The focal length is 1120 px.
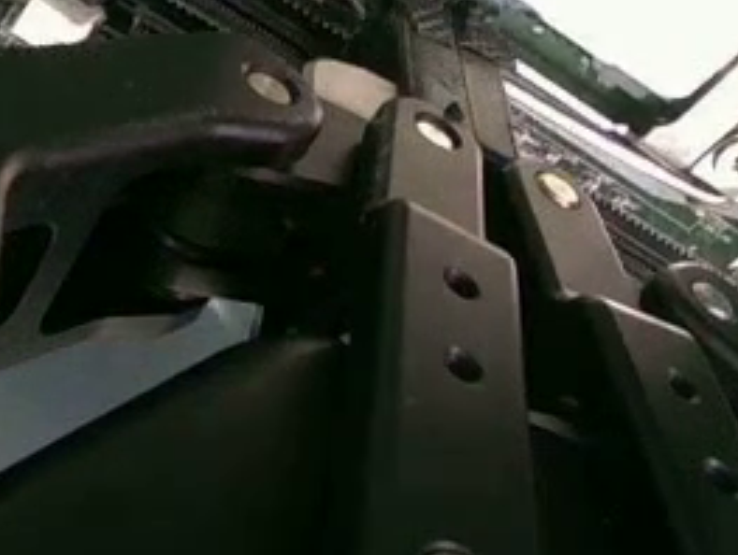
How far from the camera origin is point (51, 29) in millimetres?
139

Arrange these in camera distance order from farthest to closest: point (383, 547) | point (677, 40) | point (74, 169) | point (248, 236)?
point (677, 40) → point (248, 236) → point (74, 169) → point (383, 547)

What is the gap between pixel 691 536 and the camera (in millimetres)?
79

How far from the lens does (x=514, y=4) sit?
0.496 feet

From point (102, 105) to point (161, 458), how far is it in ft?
0.11

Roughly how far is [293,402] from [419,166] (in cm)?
3.7

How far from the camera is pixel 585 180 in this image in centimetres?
17.4

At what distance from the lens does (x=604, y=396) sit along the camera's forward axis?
0.311 feet

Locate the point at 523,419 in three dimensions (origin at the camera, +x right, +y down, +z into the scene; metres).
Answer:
(0.011, 0.010, 0.083)

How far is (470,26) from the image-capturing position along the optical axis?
15.0 centimetres

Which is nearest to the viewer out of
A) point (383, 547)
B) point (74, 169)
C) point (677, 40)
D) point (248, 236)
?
point (383, 547)

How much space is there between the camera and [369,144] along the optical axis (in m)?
0.12

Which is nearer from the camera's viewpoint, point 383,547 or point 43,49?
point 383,547

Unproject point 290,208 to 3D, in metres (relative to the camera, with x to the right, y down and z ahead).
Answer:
(-0.008, -0.007, 0.111)

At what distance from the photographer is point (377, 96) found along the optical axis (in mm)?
130

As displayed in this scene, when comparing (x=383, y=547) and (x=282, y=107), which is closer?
(x=383, y=547)

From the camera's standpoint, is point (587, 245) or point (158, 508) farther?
point (587, 245)

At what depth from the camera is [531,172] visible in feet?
0.42

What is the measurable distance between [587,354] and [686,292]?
0.082ft

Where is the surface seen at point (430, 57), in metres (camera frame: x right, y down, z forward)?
(0.008, -0.028, 0.140)

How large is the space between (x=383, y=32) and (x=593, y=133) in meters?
0.04
